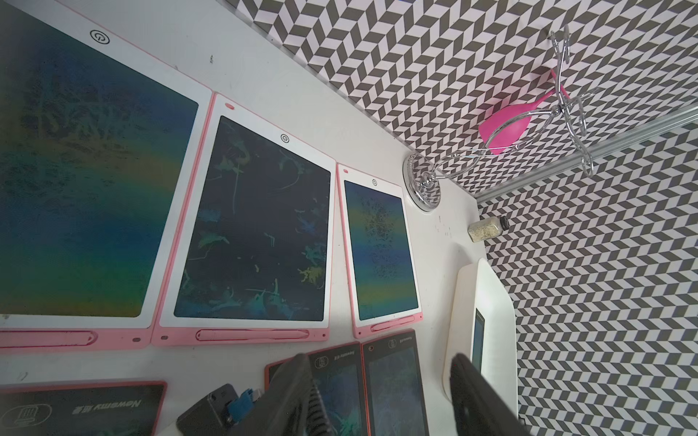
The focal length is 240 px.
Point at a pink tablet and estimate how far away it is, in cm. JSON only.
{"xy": [103, 120], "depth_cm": 24.0}
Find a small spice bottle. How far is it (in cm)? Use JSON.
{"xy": [488, 227], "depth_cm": 77.7}
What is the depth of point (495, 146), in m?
0.581
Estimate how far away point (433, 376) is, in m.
0.494
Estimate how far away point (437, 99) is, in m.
0.577
